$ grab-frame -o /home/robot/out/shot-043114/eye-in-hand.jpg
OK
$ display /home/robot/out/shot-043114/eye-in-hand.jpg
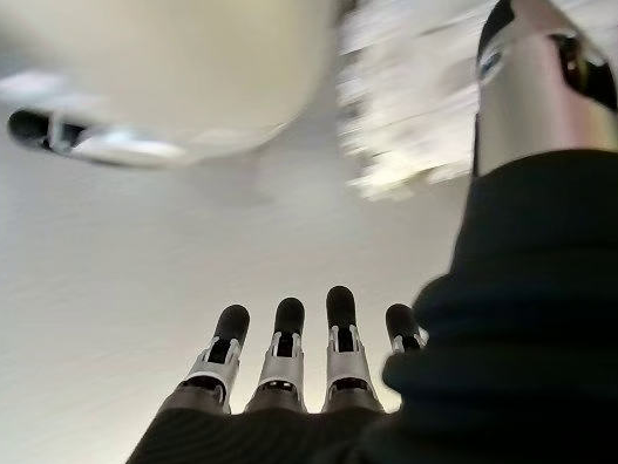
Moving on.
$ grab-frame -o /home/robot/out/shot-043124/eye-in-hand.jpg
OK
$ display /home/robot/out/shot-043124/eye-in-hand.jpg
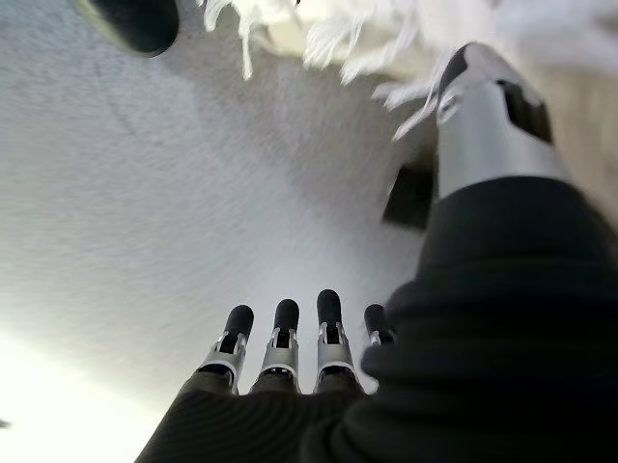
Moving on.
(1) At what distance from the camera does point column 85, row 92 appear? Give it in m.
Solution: About 0.29 meters.
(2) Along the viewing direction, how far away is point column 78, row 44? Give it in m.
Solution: About 0.27 meters.
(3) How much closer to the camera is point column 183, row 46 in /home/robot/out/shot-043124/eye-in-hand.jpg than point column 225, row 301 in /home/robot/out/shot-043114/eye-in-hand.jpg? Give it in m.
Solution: 0.37 meters.
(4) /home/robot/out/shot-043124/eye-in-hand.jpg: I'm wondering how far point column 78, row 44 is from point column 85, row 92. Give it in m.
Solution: About 0.04 meters.
